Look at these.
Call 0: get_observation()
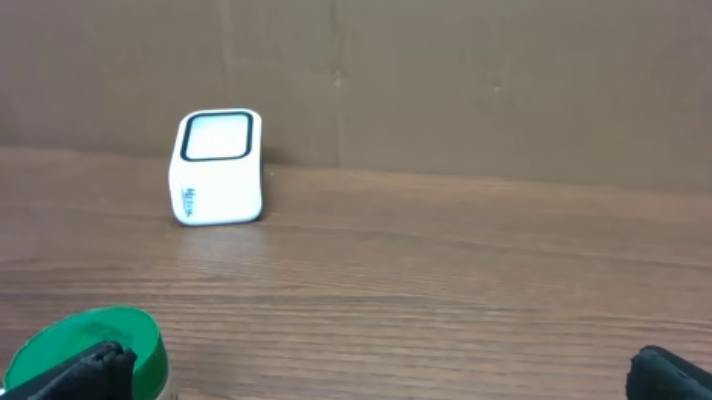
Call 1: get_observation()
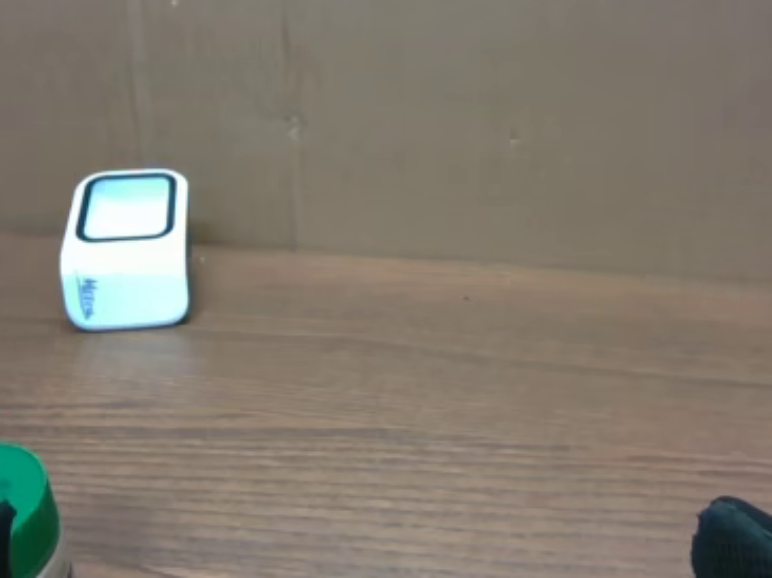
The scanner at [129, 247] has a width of 9.1 cm.
